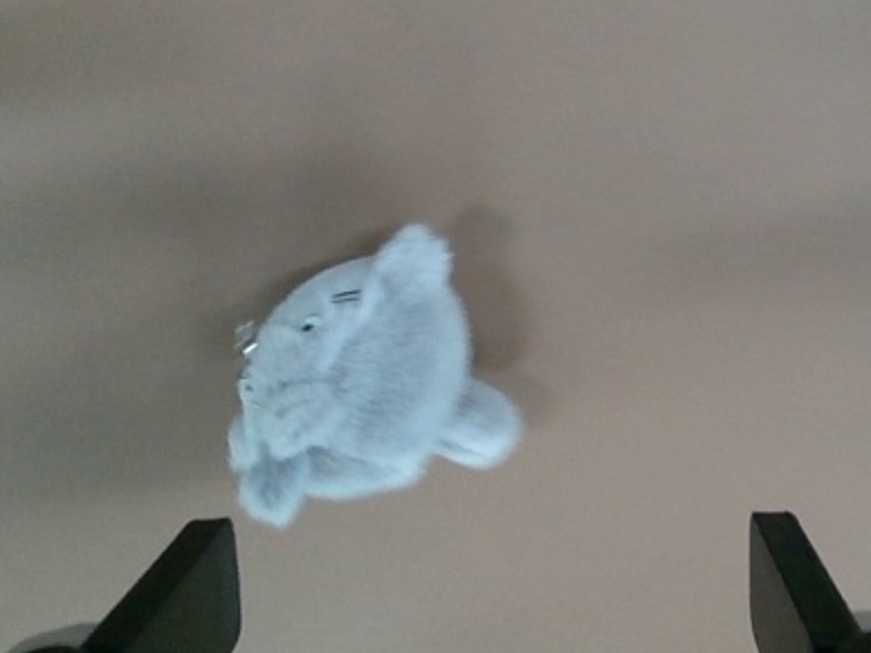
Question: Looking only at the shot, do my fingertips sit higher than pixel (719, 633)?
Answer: yes

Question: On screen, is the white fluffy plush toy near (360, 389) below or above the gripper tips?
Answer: above

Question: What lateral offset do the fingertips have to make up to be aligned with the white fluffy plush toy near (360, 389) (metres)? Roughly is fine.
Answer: 0.06 metres left

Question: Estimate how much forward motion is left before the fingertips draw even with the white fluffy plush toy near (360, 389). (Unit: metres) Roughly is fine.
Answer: 0.16 metres

